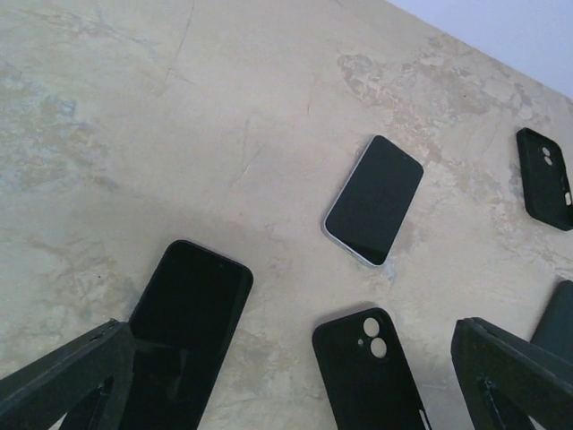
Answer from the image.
- remaining fingertip advance to the glossy phone at (192,309): 5 inches
- the glossy phone at (192,309) L/R of the jaws: Left
